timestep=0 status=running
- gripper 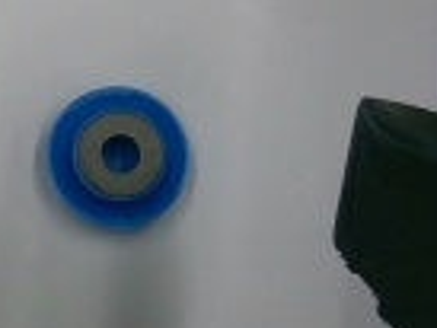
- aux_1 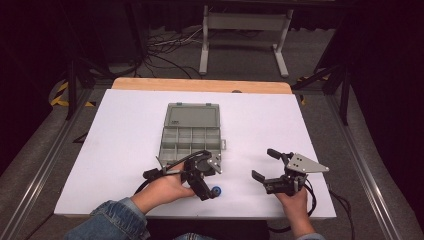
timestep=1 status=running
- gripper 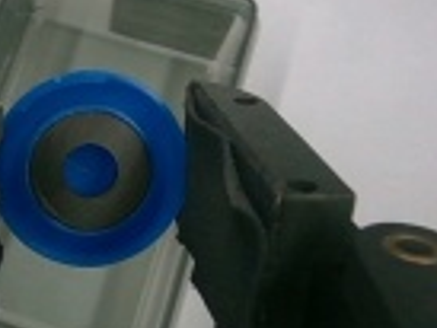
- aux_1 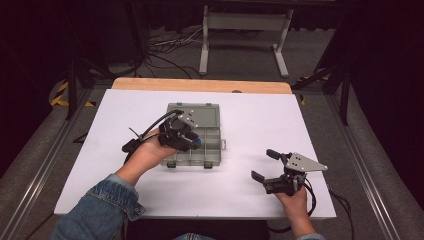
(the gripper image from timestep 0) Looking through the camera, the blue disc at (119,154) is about 0.143 meters away.
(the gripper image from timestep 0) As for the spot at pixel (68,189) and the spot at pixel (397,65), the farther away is the spot at pixel (397,65).
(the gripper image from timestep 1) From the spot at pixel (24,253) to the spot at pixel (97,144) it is 0.117 meters.
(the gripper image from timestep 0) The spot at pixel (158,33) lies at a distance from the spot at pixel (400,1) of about 0.057 meters.
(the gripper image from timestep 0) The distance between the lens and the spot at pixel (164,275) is 0.147 meters.
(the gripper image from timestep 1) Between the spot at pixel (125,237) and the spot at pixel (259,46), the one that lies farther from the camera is the spot at pixel (259,46).
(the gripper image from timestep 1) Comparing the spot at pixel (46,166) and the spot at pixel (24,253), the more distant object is the spot at pixel (24,253).
